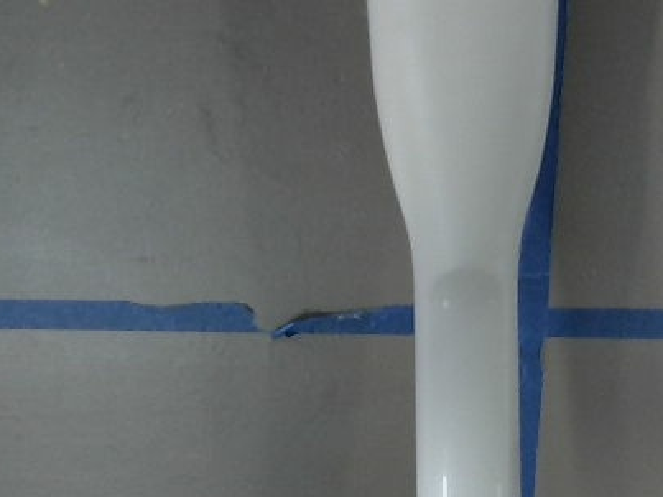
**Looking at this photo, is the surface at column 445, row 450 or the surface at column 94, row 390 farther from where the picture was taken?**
the surface at column 94, row 390

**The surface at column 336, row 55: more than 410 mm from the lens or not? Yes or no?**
no

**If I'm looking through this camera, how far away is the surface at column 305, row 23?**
205 mm

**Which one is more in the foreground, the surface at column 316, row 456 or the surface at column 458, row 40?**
the surface at column 458, row 40

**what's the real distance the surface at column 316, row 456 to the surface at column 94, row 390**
74 mm

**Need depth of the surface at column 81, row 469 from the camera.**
263 mm

